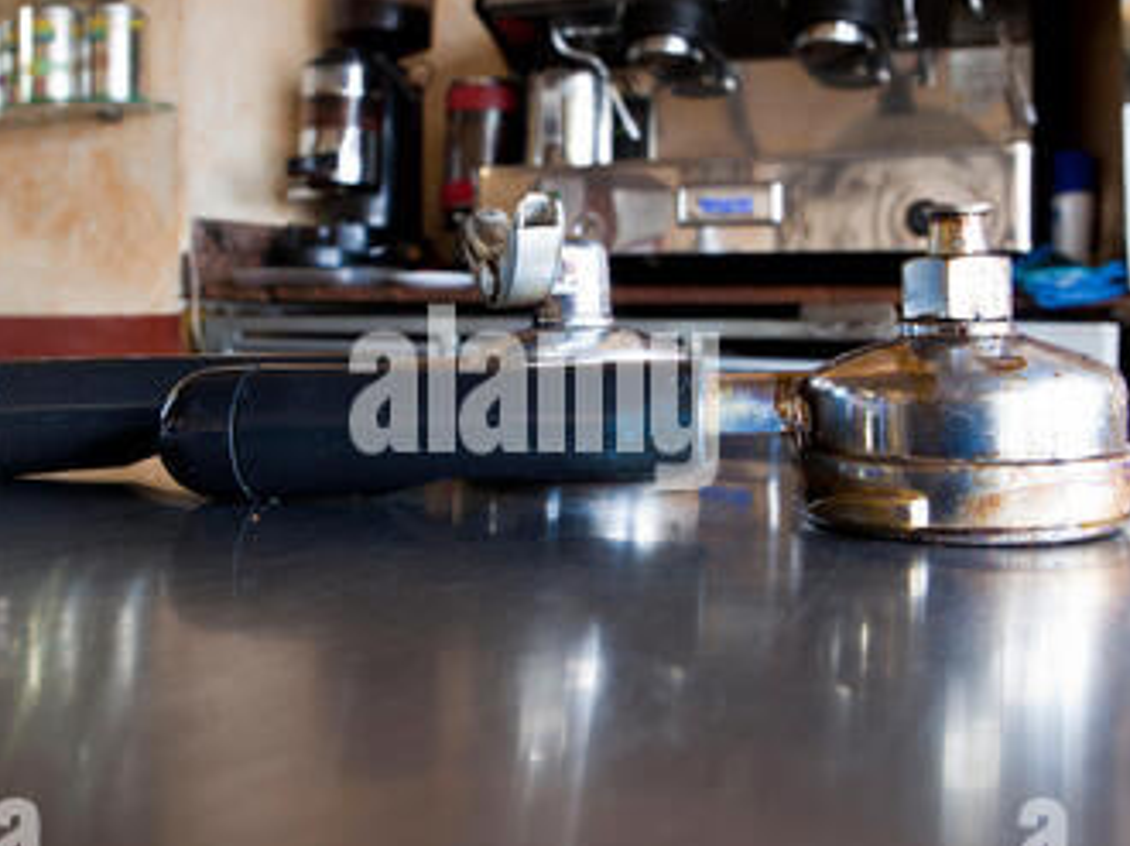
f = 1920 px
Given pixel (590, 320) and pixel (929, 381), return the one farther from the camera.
Farther: pixel (590, 320)
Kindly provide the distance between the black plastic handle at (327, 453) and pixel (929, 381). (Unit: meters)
About 0.130 m.
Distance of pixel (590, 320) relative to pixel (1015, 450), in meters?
Straight line: 0.118 m.
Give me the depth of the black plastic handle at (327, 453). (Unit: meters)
Maybe 0.417 m.
